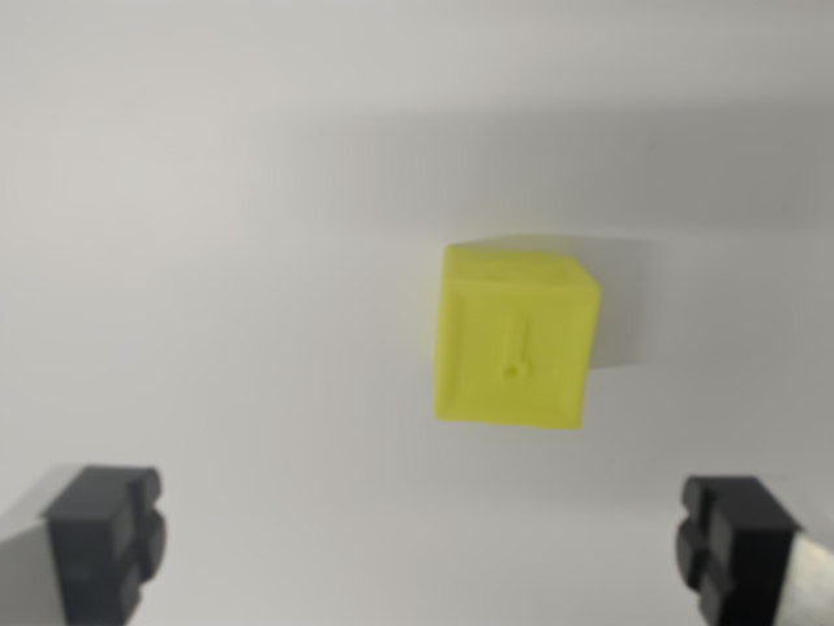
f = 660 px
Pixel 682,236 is 0.0 cm above the table.
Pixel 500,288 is 4.9 cm above the table.
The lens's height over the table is 27.1 cm.
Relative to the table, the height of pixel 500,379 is 5.0 cm.
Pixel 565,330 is 4.9 cm above the table.
